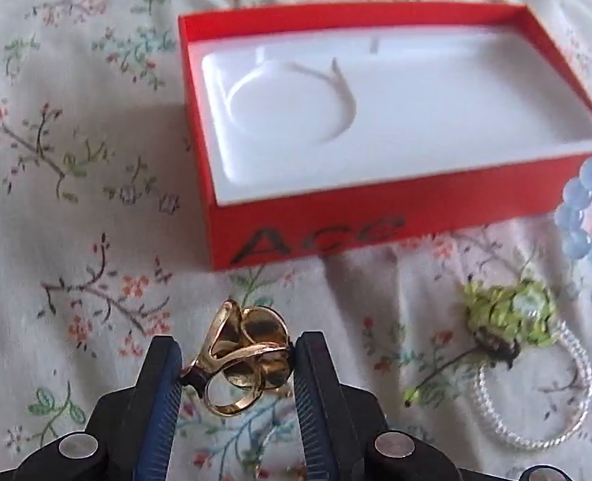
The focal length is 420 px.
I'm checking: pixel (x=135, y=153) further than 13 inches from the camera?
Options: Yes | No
No
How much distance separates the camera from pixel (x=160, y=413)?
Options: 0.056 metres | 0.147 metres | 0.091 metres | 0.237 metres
0.091 metres
